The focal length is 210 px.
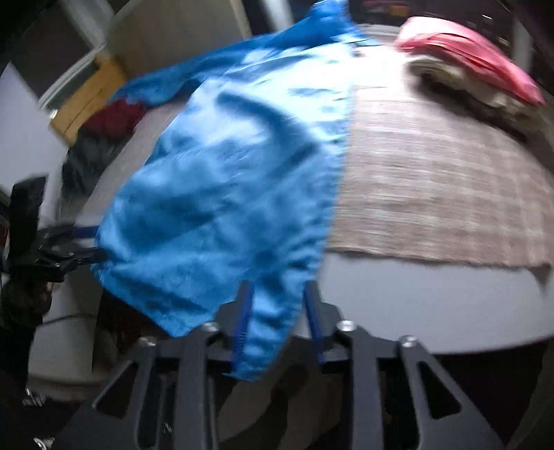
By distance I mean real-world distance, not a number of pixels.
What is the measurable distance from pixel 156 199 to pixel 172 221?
1.29 inches

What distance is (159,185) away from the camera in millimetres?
213

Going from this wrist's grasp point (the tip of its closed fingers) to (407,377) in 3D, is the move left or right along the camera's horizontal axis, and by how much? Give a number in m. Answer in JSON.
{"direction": "right", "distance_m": 0.043}

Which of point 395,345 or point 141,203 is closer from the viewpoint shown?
point 395,345

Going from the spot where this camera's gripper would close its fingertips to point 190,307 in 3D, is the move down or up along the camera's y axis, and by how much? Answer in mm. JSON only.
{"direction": "down", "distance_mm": 38}

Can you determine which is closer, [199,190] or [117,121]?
[199,190]

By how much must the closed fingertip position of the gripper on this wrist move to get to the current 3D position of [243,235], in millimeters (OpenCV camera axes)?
(-34, -33, 76)

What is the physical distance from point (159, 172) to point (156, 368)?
22.6 centimetres

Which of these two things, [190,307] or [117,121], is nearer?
[190,307]

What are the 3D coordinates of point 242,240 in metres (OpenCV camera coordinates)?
(-0.033, 0.008, 0.204)

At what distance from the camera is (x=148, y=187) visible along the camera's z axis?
0.21m

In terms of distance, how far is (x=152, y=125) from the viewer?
1.296 ft

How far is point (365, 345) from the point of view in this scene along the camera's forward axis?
0.218 feet

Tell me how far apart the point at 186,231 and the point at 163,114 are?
0.37m

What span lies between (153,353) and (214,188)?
7.23 inches

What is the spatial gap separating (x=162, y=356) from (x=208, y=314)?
0.411 feet

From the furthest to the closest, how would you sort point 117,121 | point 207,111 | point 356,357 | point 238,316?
point 117,121 → point 207,111 → point 238,316 → point 356,357

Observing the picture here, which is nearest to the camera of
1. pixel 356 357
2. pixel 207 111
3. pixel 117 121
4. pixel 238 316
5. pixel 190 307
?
pixel 356 357

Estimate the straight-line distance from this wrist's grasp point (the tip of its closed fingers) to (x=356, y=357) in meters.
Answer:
0.07

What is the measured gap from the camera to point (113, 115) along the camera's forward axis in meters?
0.40

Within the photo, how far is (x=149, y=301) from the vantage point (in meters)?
0.19

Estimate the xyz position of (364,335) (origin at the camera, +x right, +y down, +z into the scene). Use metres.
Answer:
(0.034, 0.041, 0.072)

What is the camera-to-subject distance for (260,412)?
0.72 meters

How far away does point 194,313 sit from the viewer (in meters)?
0.19

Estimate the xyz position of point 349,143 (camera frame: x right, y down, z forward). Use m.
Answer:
(0.092, -0.114, 0.246)

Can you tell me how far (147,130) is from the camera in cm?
39.3

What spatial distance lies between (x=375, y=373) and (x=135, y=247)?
25.8cm
